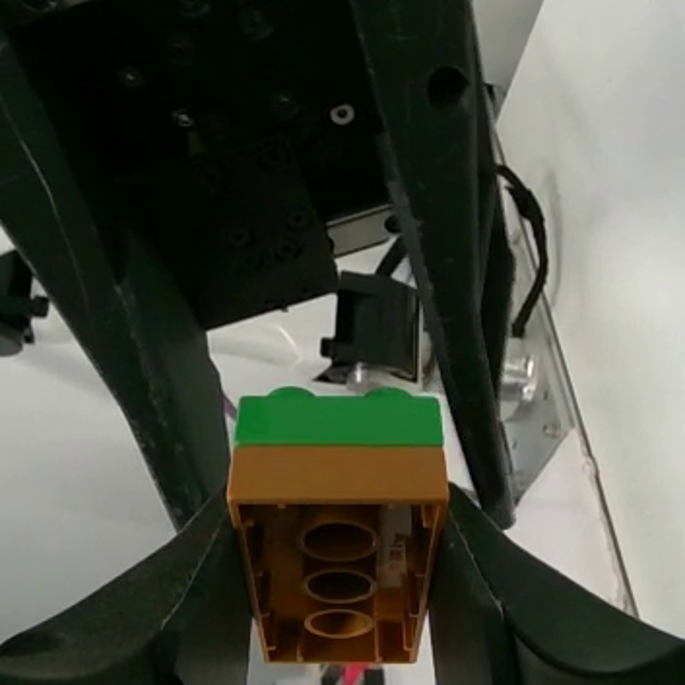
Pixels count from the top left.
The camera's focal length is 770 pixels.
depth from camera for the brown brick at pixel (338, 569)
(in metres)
0.127 metres.

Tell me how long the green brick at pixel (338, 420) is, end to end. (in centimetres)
3.1 centimetres.

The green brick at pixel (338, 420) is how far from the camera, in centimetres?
11.6 centimetres.

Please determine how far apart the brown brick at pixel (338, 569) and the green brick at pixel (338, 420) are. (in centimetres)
2.7 centimetres.

